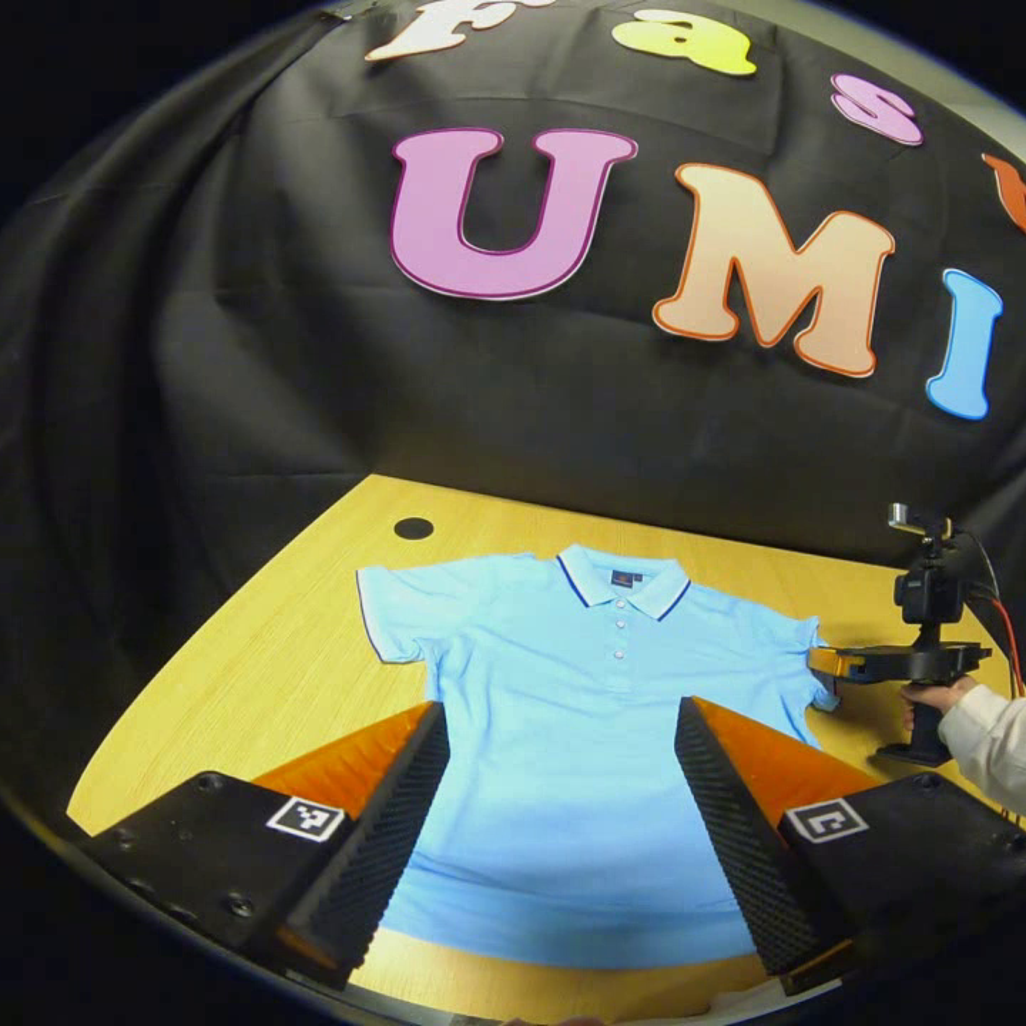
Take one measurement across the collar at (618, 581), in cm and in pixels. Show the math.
Physical size ~ 14.1 cm
Edges: (565, 573), (684, 592)
Size in the image = sqrt((684 - 565)**2 + (592 - 573)**2) = 121 px
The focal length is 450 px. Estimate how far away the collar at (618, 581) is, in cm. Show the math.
Distance from the camera = focal length * physical size / size in the image = 450 * 14.1 / 121 = 52.4 cm
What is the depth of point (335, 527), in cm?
53.6
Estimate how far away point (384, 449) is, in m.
0.631
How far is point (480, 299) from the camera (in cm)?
50.0
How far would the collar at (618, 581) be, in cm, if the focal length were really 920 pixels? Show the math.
Distance from the camera = focal length * physical size / size in the image = 920 * 14.1 / 121 = 107.2 cm
